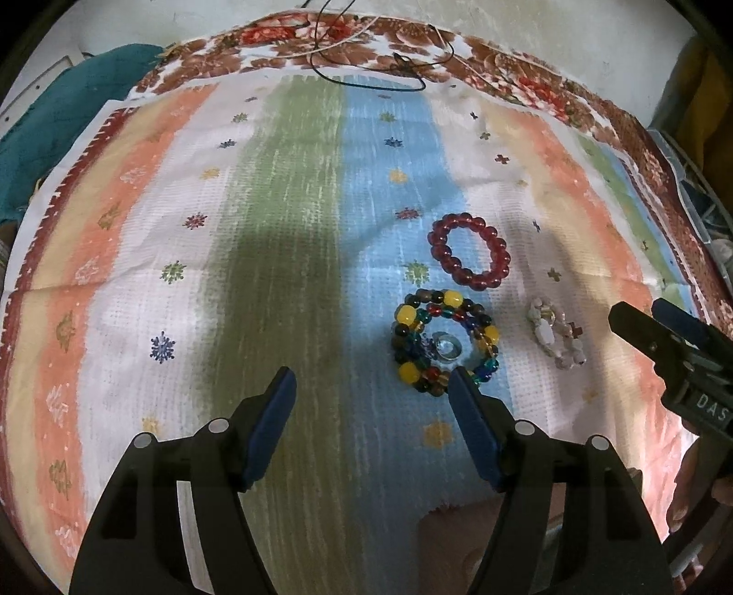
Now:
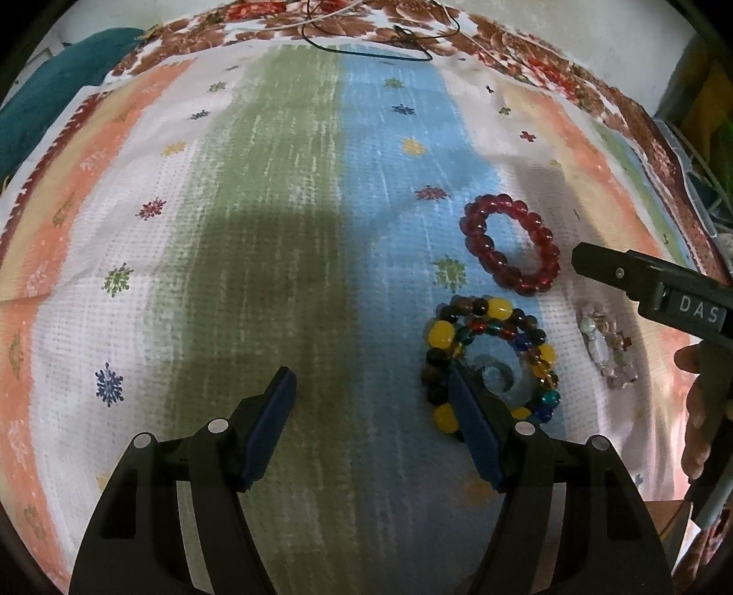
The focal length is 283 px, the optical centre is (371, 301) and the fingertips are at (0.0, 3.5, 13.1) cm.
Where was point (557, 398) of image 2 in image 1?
[495, 365]
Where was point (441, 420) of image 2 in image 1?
[404, 374]
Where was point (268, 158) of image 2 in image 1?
[286, 187]
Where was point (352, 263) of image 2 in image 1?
[346, 265]
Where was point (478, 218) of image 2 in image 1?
[442, 232]
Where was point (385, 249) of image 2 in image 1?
[369, 255]
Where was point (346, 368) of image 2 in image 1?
[339, 335]
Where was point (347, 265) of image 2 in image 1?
[342, 266]
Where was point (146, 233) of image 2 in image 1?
[194, 239]
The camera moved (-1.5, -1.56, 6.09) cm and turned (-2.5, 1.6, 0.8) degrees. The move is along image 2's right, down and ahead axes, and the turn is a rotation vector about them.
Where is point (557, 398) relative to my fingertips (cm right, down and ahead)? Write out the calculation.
Match in image 1: (495, 365)
Lens distortion: too large to triangulate
Depth by eye ~ 11.4 cm
Right of the camera ~ 9.4 cm
Down from the camera ~ 4.9 cm
Offset = (right, down, depth) - fingertips = (9.4, 4.9, 11.4) - (0.0, 3.5, 13.1) = (9.4, 1.4, -1.7) cm
Between the fingers? no
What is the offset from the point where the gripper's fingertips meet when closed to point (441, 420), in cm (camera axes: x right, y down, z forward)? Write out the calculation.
Match in image 1: (404, 374)
Lens distortion: too large to triangulate
Depth by eye ~ 11.7 cm
Right of the camera ~ 3.2 cm
Down from the camera ~ 5.4 cm
Offset = (right, down, depth) - fingertips = (3.2, 5.4, 11.7) - (0.0, 3.5, 13.1) = (3.2, 1.9, -1.4) cm
Between the fingers? maybe
